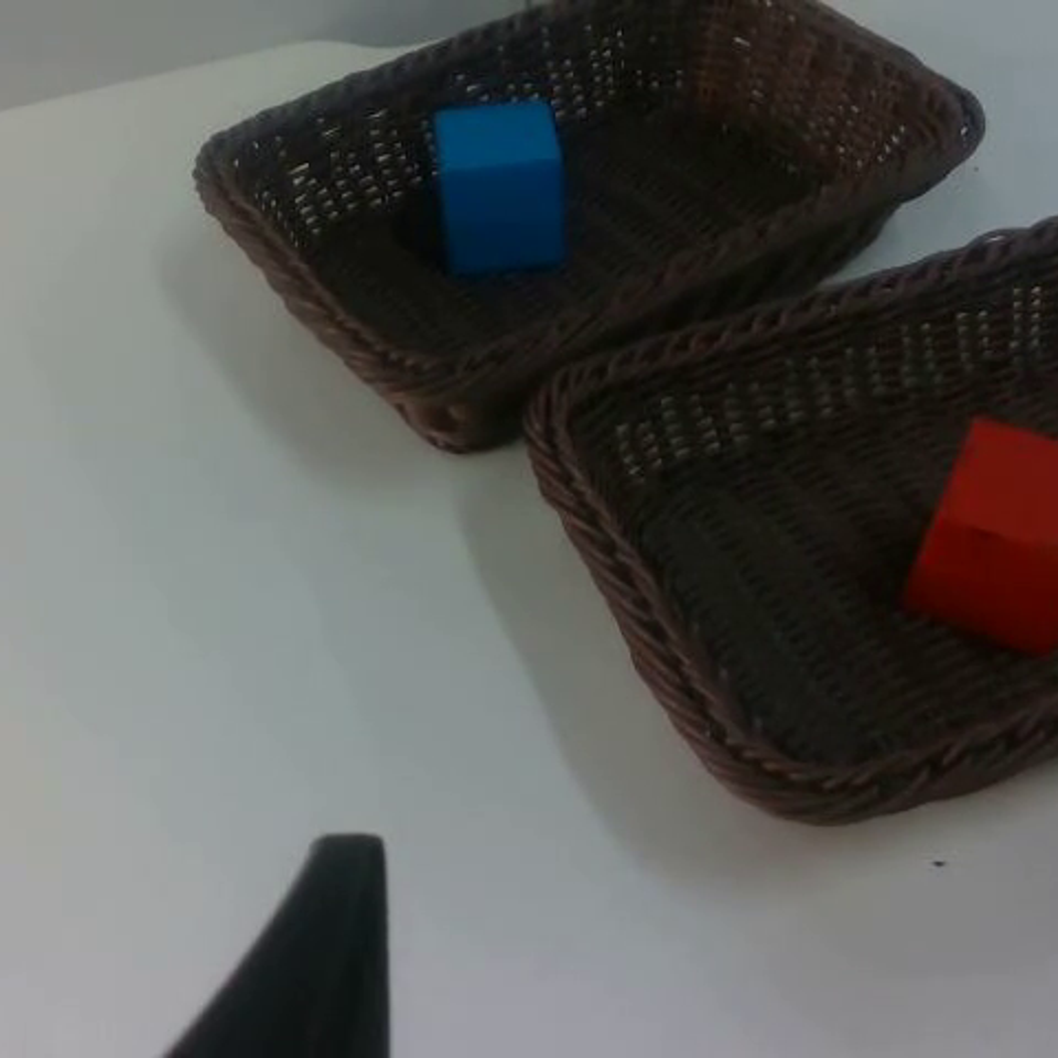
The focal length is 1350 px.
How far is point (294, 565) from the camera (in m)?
0.508
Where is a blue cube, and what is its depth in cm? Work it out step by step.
Pixel: (499, 153)
Edge pixels: (493, 104), (508, 269)
Size in the image = sqrt((508 - 493)^2 + (269 - 104)^2) = 166 px
Physical size: about 6.8 cm
Distance = focal length * physical size / size in the image = 1350 * 6.8 / 166 = 55.3 cm
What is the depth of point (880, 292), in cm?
49.3
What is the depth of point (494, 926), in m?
0.413
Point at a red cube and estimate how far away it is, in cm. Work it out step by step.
Pixel: (1015, 552)
Edge pixels: (983, 634), (1057, 440)
Size in the image = sqrt((1057 - 983)^2 + (634 - 440)^2) = 208 px
Physical size: about 6.6 cm
Distance = focal length * physical size / size in the image = 1350 * 6.6 / 208 = 42.8 cm
